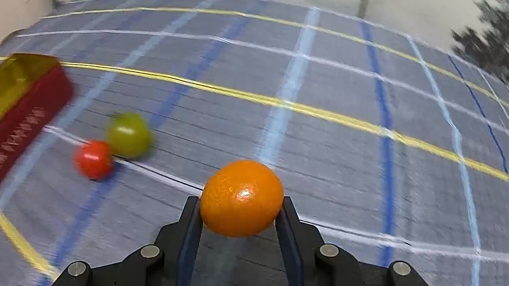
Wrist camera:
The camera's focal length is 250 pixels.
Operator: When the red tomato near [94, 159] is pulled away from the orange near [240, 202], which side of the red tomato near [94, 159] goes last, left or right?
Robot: right
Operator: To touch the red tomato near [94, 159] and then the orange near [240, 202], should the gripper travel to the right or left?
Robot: right
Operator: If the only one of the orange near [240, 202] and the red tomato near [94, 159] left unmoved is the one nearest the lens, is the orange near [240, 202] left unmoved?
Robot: yes
